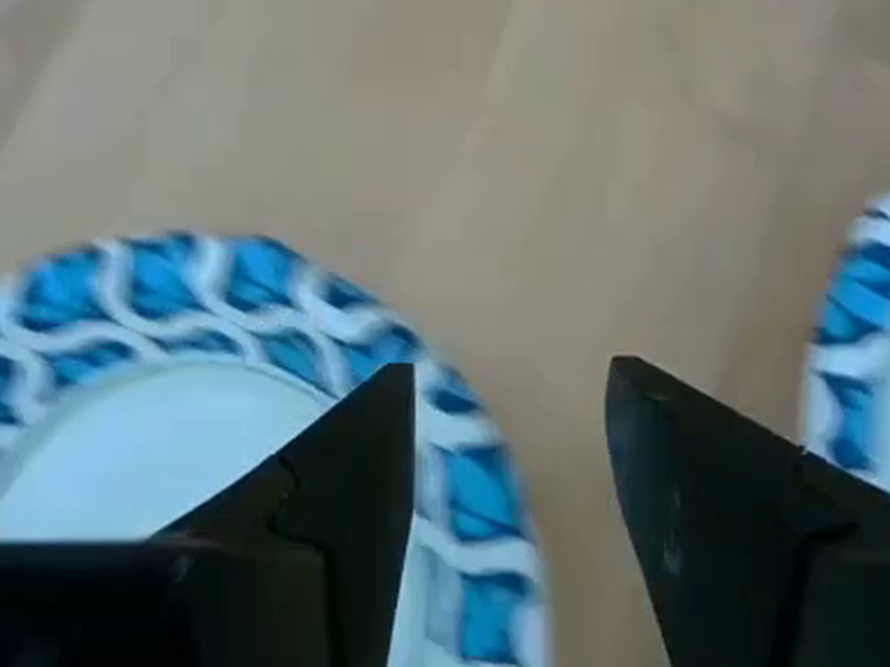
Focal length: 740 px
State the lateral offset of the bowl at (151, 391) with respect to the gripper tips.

Left: 8.5 centimeters

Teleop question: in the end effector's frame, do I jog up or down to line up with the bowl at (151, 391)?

Down

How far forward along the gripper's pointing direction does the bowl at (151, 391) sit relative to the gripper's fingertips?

7.7 centimeters

